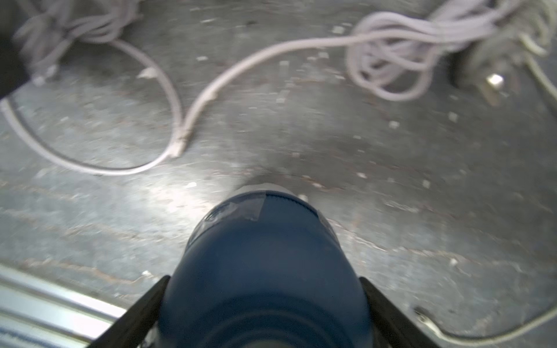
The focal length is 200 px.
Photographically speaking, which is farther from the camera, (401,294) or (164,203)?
(401,294)

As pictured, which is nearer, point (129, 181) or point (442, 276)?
point (129, 181)

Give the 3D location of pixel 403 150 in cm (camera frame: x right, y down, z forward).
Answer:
(11.8, -1.9, 17.0)

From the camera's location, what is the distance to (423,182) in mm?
175

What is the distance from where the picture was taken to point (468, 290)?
0.635 feet

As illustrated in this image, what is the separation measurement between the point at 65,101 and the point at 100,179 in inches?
2.47

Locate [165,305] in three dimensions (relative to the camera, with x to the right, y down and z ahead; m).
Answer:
(-0.033, 0.039, 0.063)

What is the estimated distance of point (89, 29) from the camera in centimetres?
13.2

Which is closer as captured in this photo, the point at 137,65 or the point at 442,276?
the point at 137,65

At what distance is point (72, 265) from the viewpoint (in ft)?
0.587

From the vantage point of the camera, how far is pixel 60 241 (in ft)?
0.574

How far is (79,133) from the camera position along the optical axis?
16.1 centimetres

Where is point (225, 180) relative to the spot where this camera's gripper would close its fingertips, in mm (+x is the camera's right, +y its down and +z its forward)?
(-38, -46, 75)

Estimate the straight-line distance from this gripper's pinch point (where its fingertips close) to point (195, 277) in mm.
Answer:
47

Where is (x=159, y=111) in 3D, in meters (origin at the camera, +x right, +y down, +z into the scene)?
(-0.089, -0.048, 0.160)

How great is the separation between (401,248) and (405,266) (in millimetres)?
19

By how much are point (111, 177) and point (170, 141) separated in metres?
0.059

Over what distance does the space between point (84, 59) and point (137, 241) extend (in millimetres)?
146

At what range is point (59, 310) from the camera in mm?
185

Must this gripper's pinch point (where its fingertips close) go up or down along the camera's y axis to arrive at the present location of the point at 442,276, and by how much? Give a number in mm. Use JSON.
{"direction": "down", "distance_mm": 42}

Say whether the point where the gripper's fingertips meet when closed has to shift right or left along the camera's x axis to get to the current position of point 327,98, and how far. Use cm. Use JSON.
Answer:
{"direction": "right", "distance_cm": 4.8}

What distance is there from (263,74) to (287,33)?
0.112 feet

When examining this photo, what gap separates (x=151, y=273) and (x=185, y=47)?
0.186 metres

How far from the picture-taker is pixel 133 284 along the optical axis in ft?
0.601

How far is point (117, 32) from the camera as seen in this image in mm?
139
